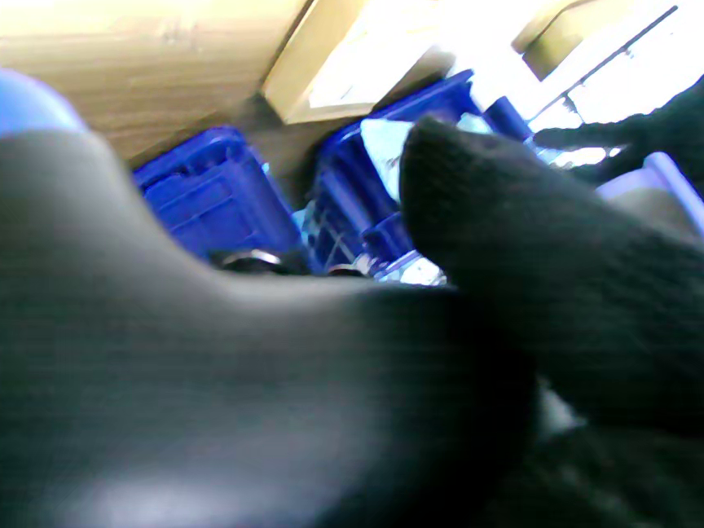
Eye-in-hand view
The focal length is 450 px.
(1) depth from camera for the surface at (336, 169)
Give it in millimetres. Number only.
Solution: 441
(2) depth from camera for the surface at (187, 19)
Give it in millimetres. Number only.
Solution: 208
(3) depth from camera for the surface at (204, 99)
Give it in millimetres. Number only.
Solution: 271
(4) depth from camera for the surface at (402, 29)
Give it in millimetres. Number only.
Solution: 281
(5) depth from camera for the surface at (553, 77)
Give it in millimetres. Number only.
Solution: 585
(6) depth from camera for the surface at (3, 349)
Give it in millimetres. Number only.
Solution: 46
